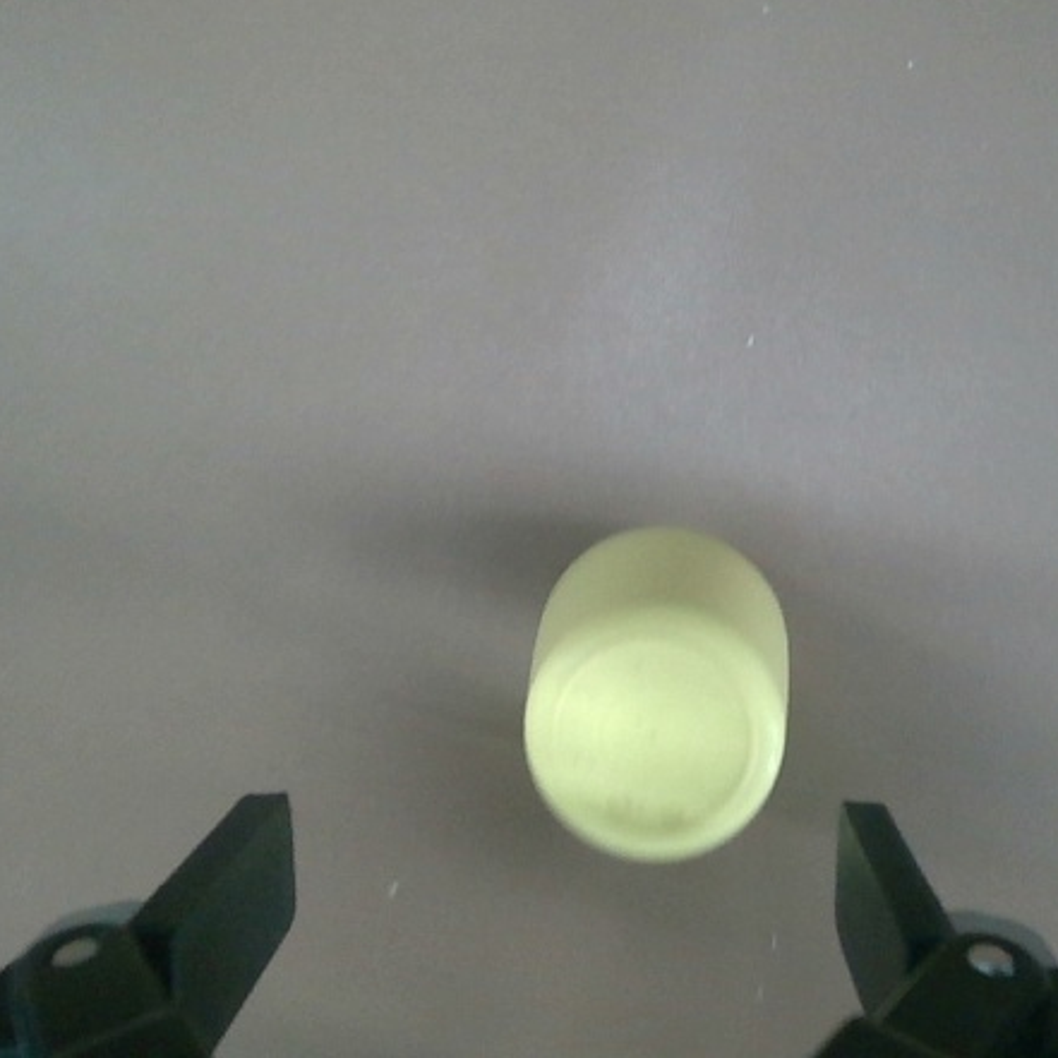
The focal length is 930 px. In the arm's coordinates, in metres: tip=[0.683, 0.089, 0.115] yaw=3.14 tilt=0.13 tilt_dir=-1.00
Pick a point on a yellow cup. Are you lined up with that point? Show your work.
Yellow cup: at (658, 696)
Spot straight below the gripper: (594, 763)
Gap right in the image: about 0.014 m
Gap up in the image: about 0.015 m
Image right, in the arm's axes = (cos(yaw), sin(yaw)) = (cos(3.14), sin(3.14)) = (-1.000, 0.002)
Image up, in the arm's axes = (-sin(yaw), cos(yaw)) = (-0.002, -1.000)
Move = gap right * image right + gap up * image up = 0.014 * (-1.000, 0.002) + 0.015 * (-0.002, -1.000) = (-0.014, -0.015) m
New position = tip + move = (0.683, 0.089) + (-0.014, -0.015) = (0.669, 0.074) m
Length of the move = sqrt((-0.014)^2 + (-0.015)^2) = 0.021 m
Lined up (within 0.02 m)? 0.021 >= 0.02, so no
